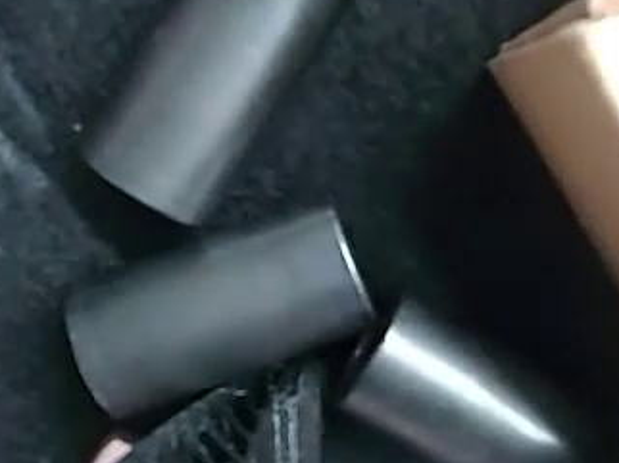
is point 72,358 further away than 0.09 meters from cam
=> Yes.
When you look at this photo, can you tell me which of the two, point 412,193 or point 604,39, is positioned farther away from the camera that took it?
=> Point 412,193.
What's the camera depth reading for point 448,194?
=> 0.109 meters.
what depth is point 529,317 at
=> 0.112 meters.
